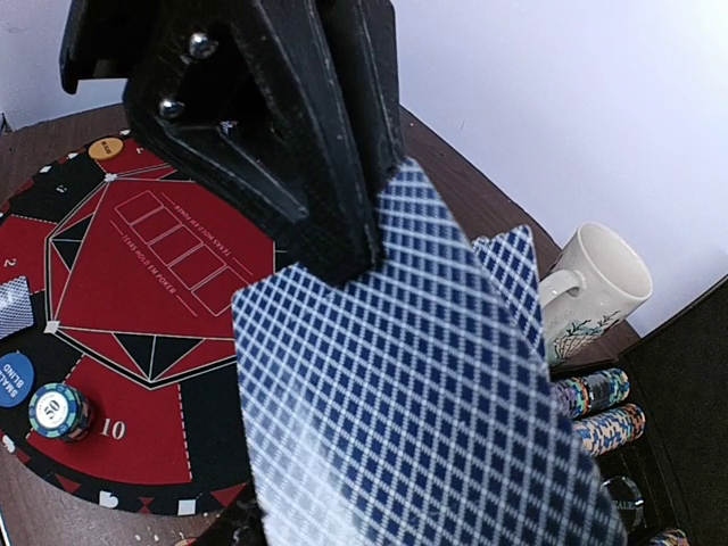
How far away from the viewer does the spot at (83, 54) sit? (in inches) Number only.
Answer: 3
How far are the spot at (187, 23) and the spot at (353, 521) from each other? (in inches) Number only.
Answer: 4
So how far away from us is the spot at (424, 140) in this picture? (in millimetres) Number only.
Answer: 623
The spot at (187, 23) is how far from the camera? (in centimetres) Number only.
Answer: 7
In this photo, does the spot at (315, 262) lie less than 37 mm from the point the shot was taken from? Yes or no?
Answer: No.
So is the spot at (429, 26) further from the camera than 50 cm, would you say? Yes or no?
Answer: Yes.
